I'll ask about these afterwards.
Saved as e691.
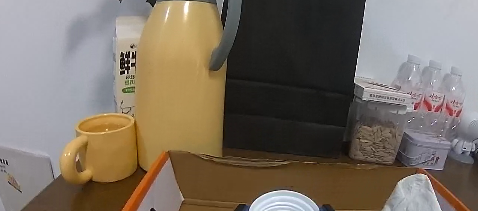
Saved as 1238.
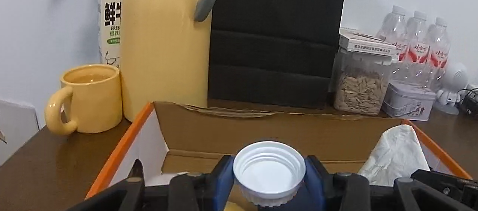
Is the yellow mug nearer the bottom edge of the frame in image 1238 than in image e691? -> No
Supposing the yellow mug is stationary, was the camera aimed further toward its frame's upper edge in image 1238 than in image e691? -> No
